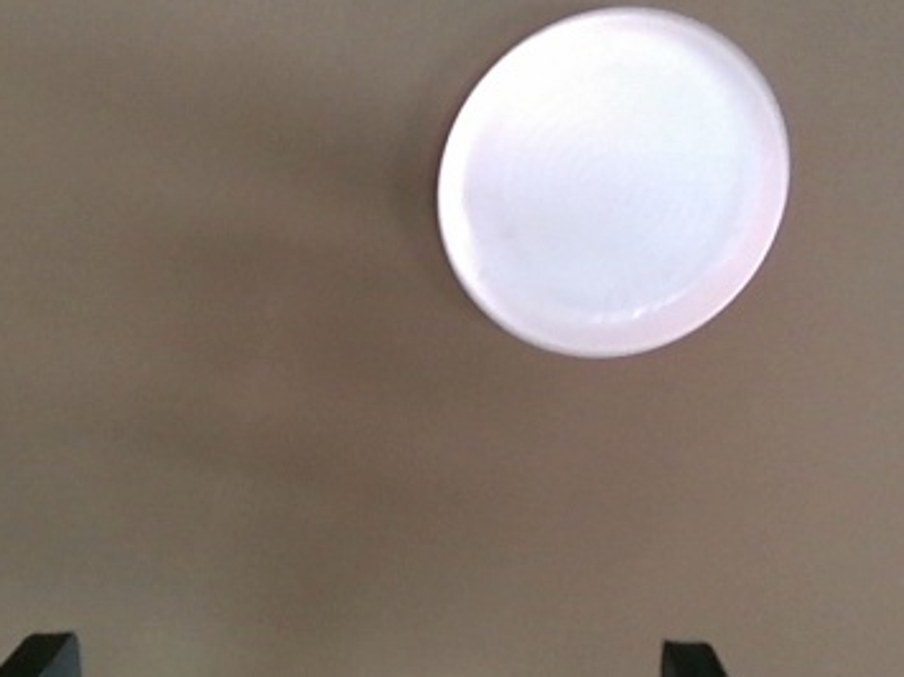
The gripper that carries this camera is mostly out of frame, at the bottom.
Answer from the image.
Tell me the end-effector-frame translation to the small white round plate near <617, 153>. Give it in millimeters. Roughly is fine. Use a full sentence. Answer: 107 millimetres right, 97 millimetres up and 376 millimetres forward to get there.
